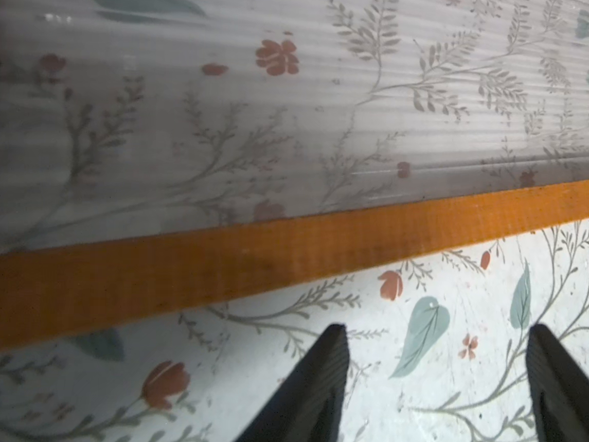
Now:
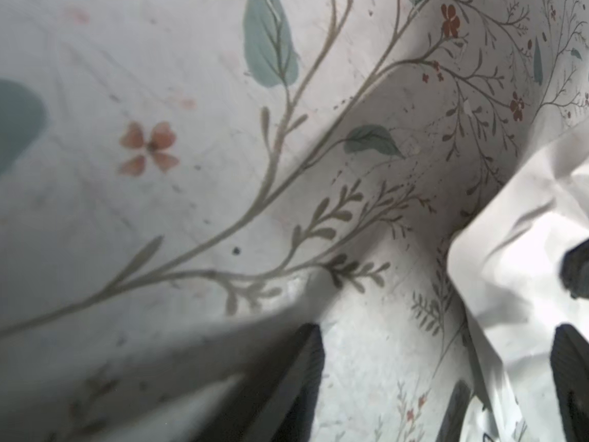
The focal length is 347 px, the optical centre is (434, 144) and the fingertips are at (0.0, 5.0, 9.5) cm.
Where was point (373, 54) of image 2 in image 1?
[568, 319]
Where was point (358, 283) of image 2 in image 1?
out of view
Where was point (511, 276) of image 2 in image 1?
out of view
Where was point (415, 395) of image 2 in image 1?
out of view
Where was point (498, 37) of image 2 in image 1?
out of view
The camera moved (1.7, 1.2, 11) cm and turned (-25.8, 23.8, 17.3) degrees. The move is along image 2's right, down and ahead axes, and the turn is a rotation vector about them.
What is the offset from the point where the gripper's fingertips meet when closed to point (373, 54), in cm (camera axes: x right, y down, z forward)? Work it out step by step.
In image 1: (568, 319)
Lens distortion: small, but non-square pixels can throw off triangulation
Depth ≈ 12.3 cm
Right of the camera ≈ -2.2 cm
Down from the camera ≈ -3.0 cm
Offset = (right, down, depth) - fingertips = (-2.2, -3.0, 12.3) - (0.0, 5.0, 9.5) = (-2.2, -8.0, 2.8) cm
Between the fingers? no
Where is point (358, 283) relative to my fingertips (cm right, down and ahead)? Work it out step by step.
In image 1: out of view, so can't triangulate
Depth ≈ 11.2 cm
Right of the camera ≈ -2.5 cm
Down from the camera ≈ 4.2 cm
Offset = (right, down, depth) - fingertips = (-2.5, 4.2, 11.2) - (0.0, 5.0, 9.5) = (-2.5, -0.8, 1.7) cm
Between the fingers? no
